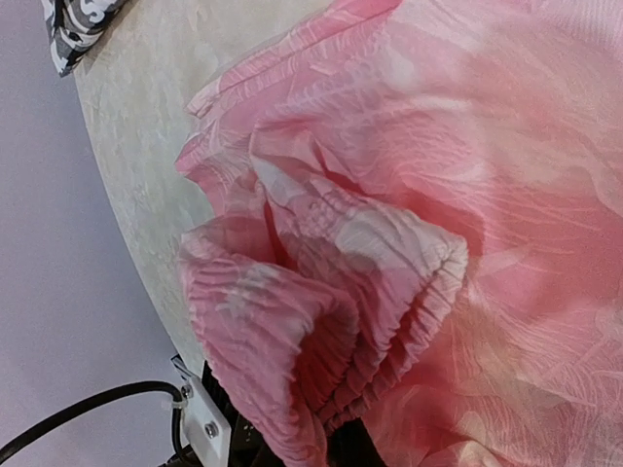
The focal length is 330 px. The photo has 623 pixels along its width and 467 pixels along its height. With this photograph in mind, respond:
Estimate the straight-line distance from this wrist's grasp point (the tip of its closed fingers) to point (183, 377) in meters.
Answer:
0.548

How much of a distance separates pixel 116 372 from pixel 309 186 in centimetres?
52.0

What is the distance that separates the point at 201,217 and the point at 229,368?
19.4 cm

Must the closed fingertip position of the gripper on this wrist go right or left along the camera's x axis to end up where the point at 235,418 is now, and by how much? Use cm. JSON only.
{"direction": "left", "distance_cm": 3.5}

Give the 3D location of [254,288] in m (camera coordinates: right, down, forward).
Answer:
(-0.015, 0.014, 0.083)

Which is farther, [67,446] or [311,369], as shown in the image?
[67,446]

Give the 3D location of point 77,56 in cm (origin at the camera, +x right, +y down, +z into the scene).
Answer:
(-24.7, -18.4, 25.4)

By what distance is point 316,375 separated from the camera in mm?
75

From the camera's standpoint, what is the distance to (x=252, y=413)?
7.2cm

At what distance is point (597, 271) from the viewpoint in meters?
0.077

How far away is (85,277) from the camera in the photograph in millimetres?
412

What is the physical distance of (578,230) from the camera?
78 mm

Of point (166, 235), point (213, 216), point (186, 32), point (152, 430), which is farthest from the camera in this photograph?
point (152, 430)

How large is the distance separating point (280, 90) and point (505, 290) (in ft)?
0.394

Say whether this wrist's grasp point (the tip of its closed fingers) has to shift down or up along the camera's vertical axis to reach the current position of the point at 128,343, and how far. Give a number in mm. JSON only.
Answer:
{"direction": "down", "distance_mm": 130}

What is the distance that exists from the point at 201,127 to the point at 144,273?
300 mm

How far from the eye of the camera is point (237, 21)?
0.502ft

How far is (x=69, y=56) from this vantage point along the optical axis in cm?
24.8

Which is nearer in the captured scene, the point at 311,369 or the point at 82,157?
the point at 311,369

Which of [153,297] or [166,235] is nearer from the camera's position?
[166,235]

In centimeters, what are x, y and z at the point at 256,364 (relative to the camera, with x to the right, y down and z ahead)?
(-1.3, 3.1, 7.2)

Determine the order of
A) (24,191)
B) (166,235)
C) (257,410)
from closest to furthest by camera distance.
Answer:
(257,410)
(166,235)
(24,191)

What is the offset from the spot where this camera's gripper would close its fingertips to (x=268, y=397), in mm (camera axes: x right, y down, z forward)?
(-11, -15, -24)

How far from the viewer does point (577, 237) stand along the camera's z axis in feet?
0.261

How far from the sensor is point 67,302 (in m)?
0.389

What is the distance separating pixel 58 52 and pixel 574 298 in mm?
446

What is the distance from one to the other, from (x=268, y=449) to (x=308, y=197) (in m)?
0.081
